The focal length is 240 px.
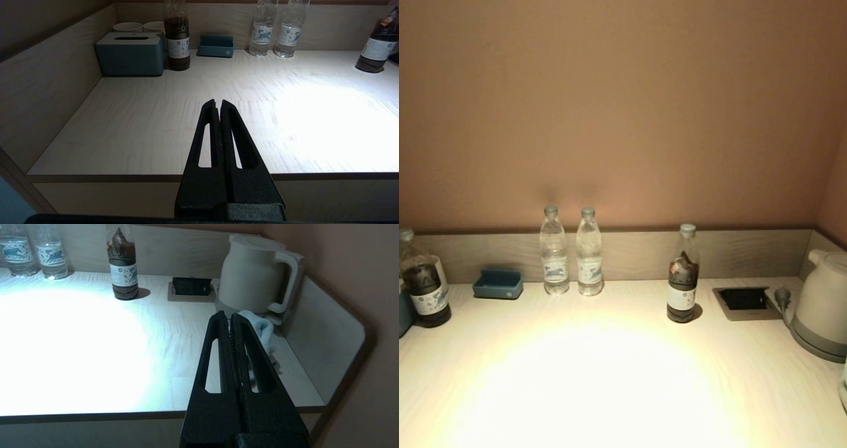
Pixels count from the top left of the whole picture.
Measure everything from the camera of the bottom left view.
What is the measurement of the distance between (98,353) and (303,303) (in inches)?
15.88

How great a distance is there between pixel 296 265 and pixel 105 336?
1.318 feet

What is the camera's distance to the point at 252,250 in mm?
456

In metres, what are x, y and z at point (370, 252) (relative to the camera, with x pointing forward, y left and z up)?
(0.313, -0.241, 0.118)

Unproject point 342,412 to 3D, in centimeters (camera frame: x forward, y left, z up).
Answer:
(37.4, -23.5, -12.5)

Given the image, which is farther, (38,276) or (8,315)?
(38,276)

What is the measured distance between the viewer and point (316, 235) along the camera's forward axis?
0.432 metres

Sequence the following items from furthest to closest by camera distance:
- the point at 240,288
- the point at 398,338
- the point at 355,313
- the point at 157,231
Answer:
1. the point at 157,231
2. the point at 240,288
3. the point at 355,313
4. the point at 398,338

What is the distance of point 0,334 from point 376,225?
66.8 cm

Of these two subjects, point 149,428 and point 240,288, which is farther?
point 240,288

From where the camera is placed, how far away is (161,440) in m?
0.395

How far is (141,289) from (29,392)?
1.285 ft

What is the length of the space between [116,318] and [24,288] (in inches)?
11.54

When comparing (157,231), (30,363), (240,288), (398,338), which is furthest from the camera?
(157,231)

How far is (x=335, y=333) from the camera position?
14.27 inches

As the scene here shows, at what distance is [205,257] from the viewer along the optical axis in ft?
2.424

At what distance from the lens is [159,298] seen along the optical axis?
64.5 cm

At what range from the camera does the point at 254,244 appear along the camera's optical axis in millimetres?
478

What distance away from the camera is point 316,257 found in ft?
1.426

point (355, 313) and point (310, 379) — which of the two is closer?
point (355, 313)

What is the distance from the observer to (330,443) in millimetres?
406

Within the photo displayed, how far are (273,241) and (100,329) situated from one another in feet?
1.373

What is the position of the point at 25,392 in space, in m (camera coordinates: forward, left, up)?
(0.370, 0.263, -0.085)
